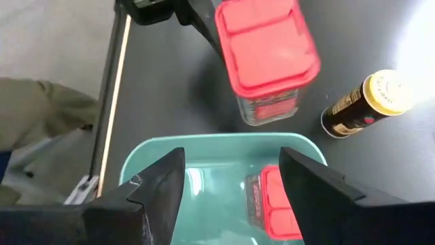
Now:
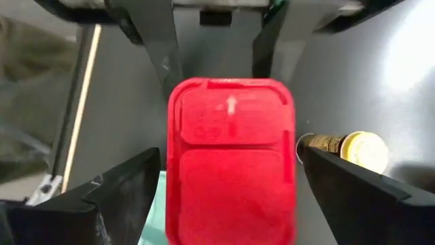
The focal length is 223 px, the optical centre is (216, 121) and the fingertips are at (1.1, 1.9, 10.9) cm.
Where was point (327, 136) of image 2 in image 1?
[347, 94]
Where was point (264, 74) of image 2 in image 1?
out of view
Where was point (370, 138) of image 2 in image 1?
[389, 73]
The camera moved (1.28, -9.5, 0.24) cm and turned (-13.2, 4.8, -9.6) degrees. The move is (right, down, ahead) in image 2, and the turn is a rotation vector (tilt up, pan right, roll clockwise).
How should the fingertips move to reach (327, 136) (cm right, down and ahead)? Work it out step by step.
Match in image 1: (347, 94)
Lens distortion: small
Without the rotation = (347, 94) rotated by (13.2, -4.8, 9.6) degrees = (335, 63)
Parallax in y = 63 - 136 = -73 px
Pixels from centre = 63 - 121 = -58 px
Depth = (focal length × move down - pixels from centre × move ahead) / parallax = (223 × (-9.5) - (-58) × 0.24) / (-73) = (-2118.5 - (-13.92)) / (-73) = -2104.58 / (-73) = 28.8 cm
Right of the camera = (x - centre x) × depth / focal length = (327 - 216) × 28.8 / 223 = 14.3 cm
Down from the camera = (y - centre y) × depth / focal length = (136 - 121) × 28.8 / 223 = 1.9 cm
From the fingertips = (right, down, depth) - fingertips = (14.3, 1.9, 28.8) - (1.1, 1.9, 10.9) = (13.2, 0.0, 17.9) cm
Between the fingers? no
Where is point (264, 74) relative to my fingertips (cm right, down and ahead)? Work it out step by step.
Match in image 1: out of view, so can't triangulate
Depth by eye ≈ 13.0 cm
Right of the camera = (x - centre x) × depth / focal length = (264 - 216) × 13.0 / 223 = 2.8 cm
Down from the camera = (y - centre y) × depth / focal length = (74 - 121) × 13.0 / 223 = -2.7 cm
From the fingertips = (right, down, depth) - fingertips = (2.8, -2.7, 13.0) - (1.1, 1.9, 10.9) = (1.7, -4.6, 2.1) cm
Between the fingers? no
